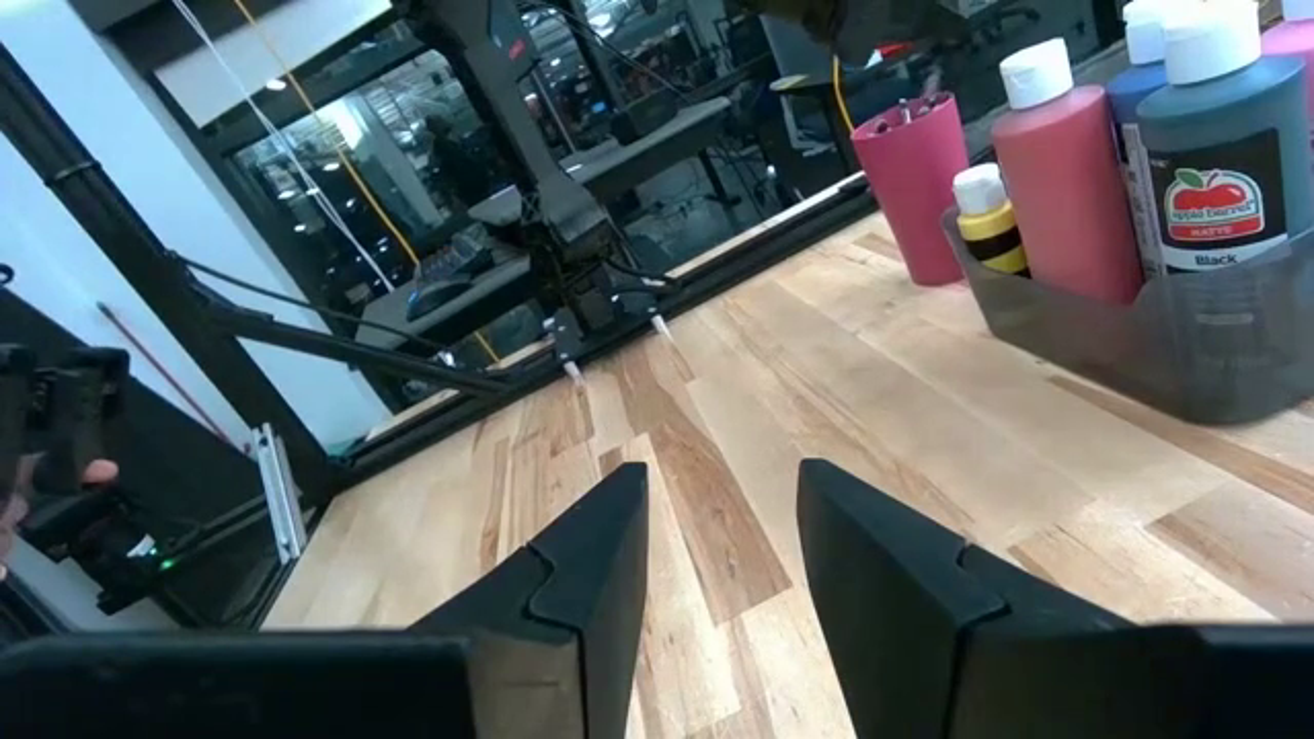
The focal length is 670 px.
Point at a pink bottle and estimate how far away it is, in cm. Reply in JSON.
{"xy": [1056, 150], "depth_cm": 30.9}
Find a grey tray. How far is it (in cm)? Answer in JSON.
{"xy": [1202, 349], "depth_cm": 27.7}
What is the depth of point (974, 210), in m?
0.401
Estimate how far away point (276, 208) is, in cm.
359.7
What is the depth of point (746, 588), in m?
0.341
